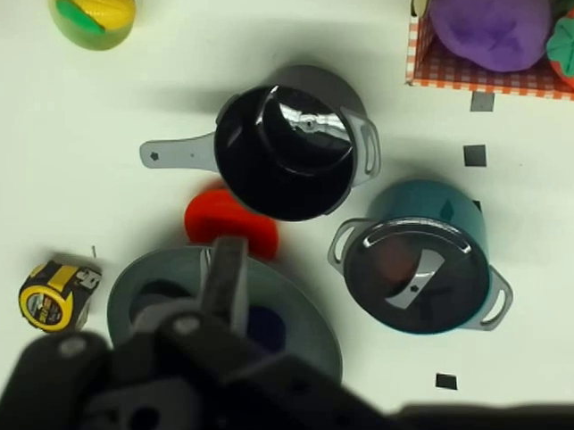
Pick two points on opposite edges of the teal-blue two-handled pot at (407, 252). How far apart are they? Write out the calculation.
Real span ~ 12.8 cm
Edges: (379, 195), (465, 327)
Apparent span = sqrt((465 - 379)**2 + (327 - 195)**2) = 158 px
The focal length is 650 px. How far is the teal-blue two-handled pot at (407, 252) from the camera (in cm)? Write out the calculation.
Depth = focal length * real span / apparent span = 650 * 12.8 / 158 = 52.7 cm
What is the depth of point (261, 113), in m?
0.571
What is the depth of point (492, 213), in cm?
57.2
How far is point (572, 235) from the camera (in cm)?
56.2
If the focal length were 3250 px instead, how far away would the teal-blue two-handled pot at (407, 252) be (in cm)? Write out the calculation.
Depth = focal length * real span / apparent span = 3250 * 12.8 / 158 = 263.3 cm
